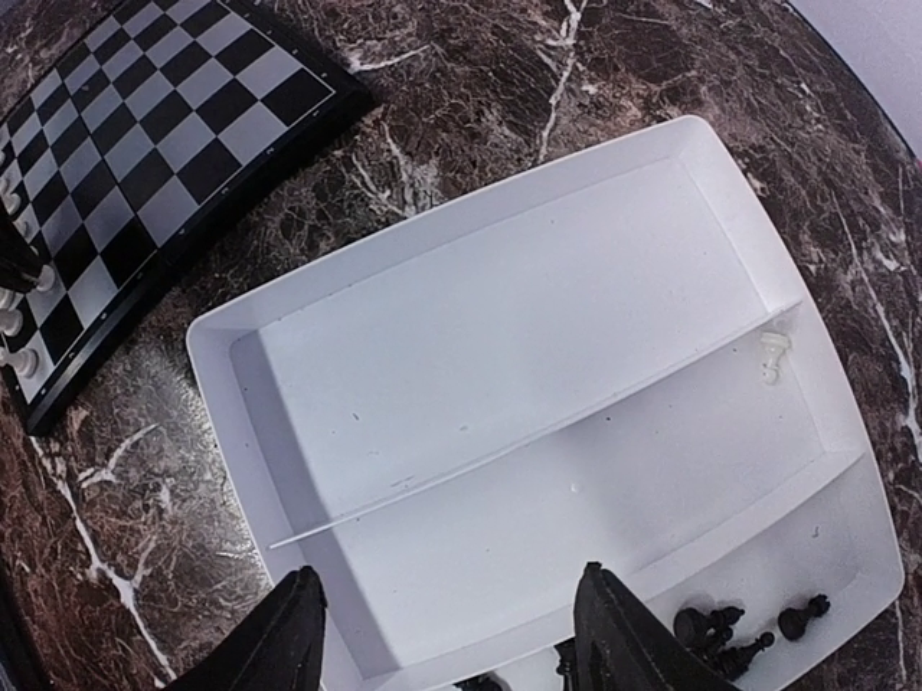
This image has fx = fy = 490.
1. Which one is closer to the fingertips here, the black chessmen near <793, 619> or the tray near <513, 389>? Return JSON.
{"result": "tray"}
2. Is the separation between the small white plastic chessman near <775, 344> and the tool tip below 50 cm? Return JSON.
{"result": true}
